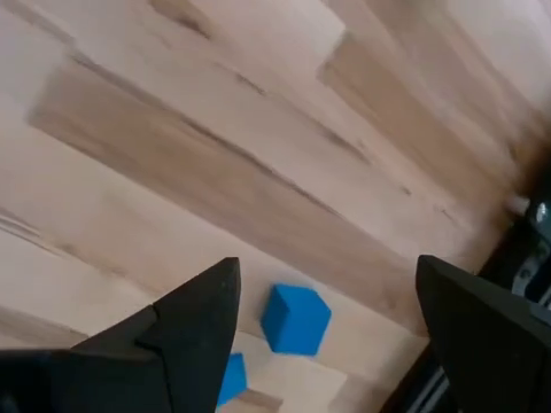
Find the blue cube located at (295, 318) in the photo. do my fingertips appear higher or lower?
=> Higher
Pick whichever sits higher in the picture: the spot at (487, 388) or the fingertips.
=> The fingertips
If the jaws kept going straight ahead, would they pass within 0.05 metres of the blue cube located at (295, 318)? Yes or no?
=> No
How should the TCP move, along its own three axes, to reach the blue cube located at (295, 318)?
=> Left by 0.012 metres, down by 0.079 metres and forward by 0.083 metres
